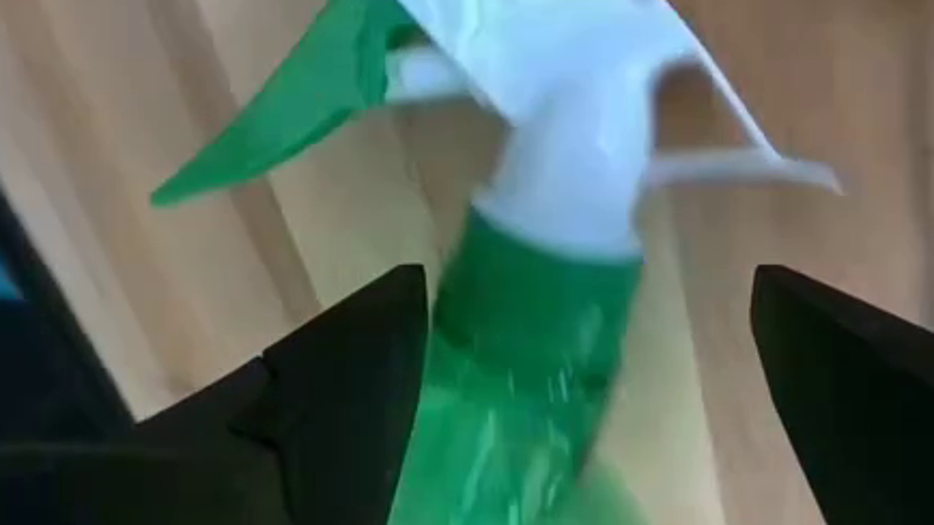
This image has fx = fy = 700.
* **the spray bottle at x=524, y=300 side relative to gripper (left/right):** left
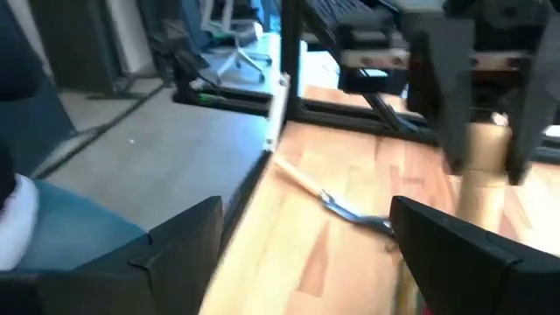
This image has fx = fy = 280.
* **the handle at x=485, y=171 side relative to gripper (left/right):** right
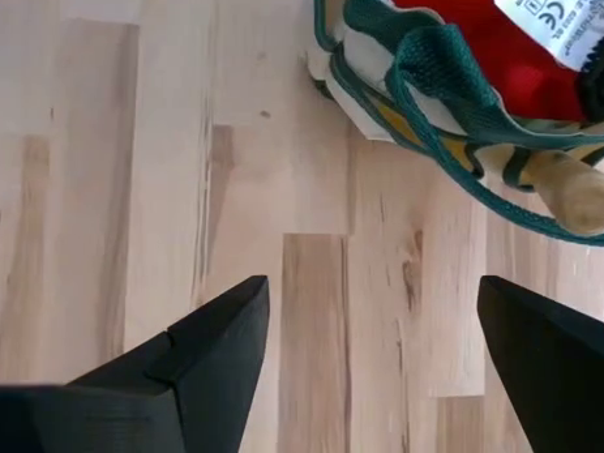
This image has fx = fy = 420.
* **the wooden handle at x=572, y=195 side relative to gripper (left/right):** right
